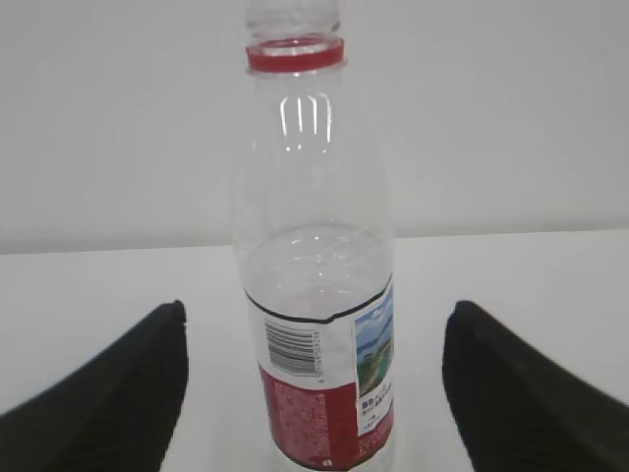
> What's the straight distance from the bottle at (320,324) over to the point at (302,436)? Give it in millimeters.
Around 65 mm.
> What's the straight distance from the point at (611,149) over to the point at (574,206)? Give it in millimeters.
Around 56 mm.
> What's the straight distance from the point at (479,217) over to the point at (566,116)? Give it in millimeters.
Around 109 mm.
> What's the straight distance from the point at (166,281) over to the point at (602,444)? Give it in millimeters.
Around 376 mm.
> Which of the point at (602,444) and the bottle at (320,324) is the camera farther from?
It would be the bottle at (320,324).
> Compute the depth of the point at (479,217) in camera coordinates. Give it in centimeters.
44.1 cm, roughly.
